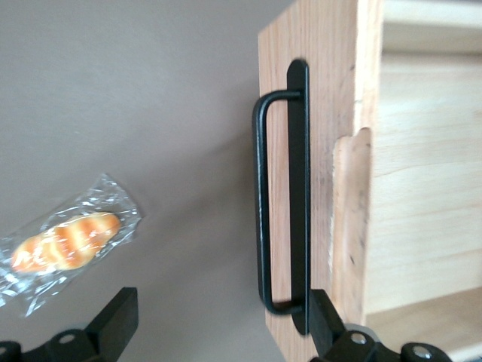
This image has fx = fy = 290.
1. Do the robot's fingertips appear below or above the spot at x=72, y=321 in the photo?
Above.
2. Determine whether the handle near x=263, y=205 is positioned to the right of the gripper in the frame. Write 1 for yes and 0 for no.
1
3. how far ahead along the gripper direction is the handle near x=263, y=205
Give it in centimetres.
About 4 cm.
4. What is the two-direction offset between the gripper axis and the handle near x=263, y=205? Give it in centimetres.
Right by 3 cm; up by 3 cm.
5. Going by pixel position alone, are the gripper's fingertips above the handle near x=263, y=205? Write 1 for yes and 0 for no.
0.
